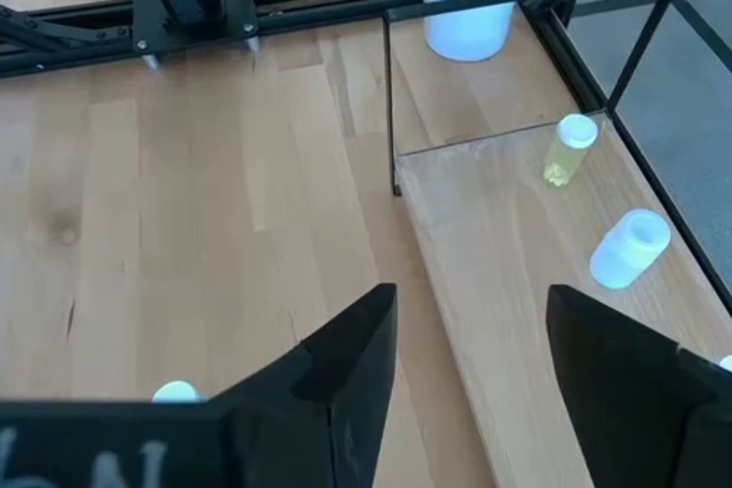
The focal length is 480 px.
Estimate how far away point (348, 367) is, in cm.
6.7
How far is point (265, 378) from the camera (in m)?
0.064
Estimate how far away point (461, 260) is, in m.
0.350
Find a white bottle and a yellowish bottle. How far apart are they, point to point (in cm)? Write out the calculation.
White bottle: at (637, 241), depth ≈ 29.7 cm
Yellowish bottle: at (578, 130), depth ≈ 33.7 cm
Offset in the image plane ≈ 8.1 cm
Depth offset = 33.7 − 29.7 = 4.0 cm
Distance = √(offset in the image plane² + depth offset²) = √(8.1² + 4.0²) = 9.0 cm
